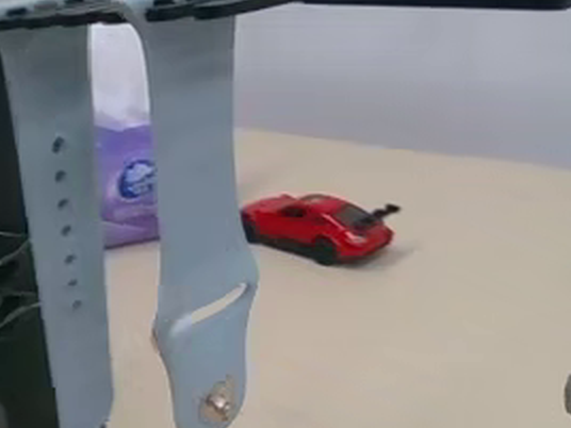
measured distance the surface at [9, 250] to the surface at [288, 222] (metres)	0.328
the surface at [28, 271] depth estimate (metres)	0.186
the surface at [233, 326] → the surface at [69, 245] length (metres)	0.036
